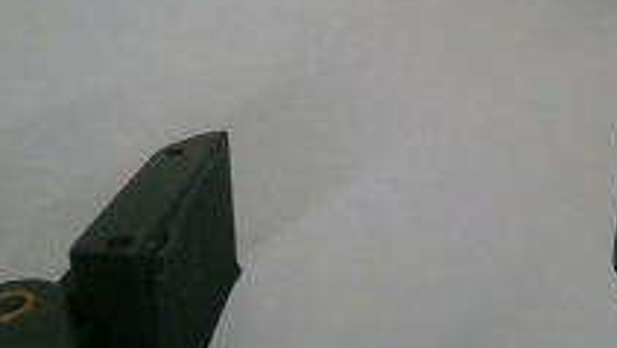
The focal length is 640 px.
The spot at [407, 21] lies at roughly 0.195 meters from the camera.
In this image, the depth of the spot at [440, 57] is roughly 0.196 meters.
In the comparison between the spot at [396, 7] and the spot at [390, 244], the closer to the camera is the spot at [390, 244].
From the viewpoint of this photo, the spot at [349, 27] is 0.185 meters away.
